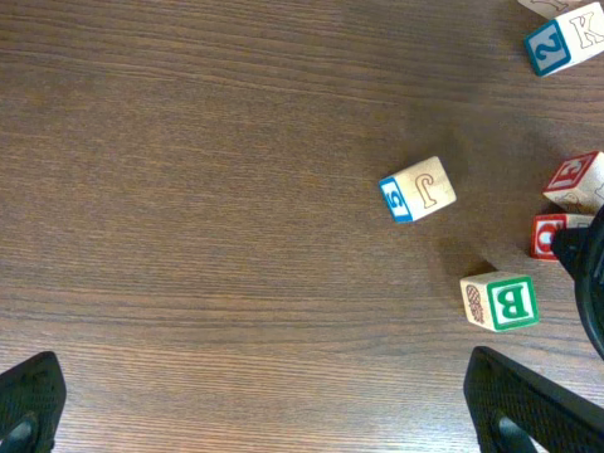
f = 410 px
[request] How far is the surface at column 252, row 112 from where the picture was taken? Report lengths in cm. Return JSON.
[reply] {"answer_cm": 27.1}
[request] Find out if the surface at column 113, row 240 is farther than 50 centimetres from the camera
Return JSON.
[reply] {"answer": false}
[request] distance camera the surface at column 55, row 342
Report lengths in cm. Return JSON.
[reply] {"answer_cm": 24.8}
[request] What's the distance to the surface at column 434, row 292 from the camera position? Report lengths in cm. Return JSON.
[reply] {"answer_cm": 28.2}
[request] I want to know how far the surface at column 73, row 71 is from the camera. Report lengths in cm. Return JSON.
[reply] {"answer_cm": 25.6}
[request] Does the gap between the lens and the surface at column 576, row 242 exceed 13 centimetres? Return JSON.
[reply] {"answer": true}
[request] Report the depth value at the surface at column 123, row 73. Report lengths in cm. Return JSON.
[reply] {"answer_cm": 26.0}
